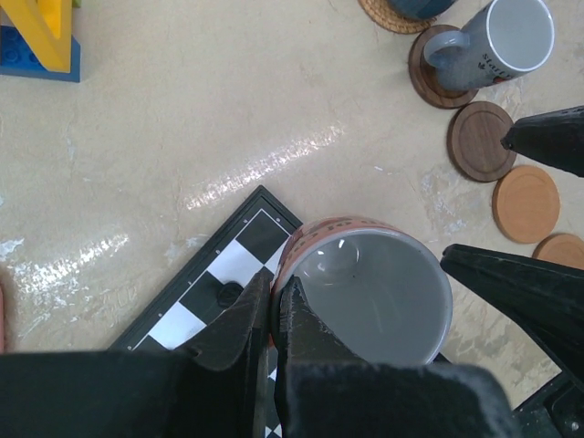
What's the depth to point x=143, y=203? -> 12.3 in
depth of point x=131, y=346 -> 11.5 in
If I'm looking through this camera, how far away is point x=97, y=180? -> 12.0 in
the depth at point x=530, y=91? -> 16.2 in
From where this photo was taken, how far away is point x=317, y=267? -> 7.2 in
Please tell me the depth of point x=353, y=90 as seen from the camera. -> 14.2 in
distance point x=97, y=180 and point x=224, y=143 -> 4.5 in
